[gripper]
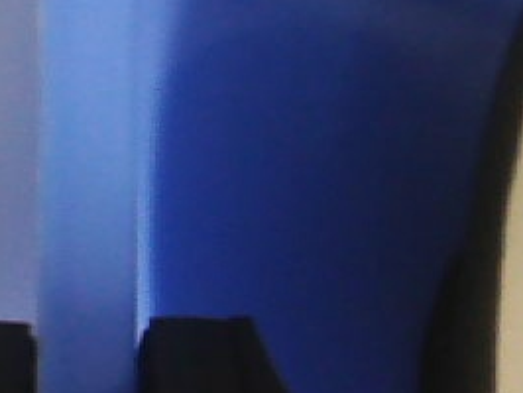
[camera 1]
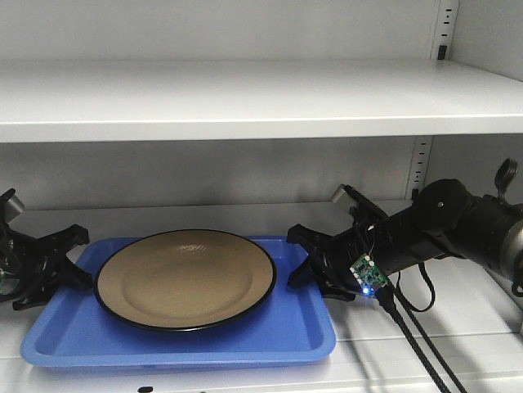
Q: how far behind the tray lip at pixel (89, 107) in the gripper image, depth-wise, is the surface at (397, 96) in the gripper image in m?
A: ~0.124 m
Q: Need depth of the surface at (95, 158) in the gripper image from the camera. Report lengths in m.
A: ~0.110 m
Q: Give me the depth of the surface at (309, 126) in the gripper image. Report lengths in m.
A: ~0.212 m
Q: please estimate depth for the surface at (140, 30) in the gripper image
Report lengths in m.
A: ~0.194 m
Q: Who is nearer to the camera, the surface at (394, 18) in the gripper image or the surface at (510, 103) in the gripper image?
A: The surface at (510, 103) in the gripper image
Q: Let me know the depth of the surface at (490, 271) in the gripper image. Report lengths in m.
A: ~0.136 m
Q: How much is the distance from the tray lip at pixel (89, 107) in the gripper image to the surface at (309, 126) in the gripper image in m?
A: ~0.105 m
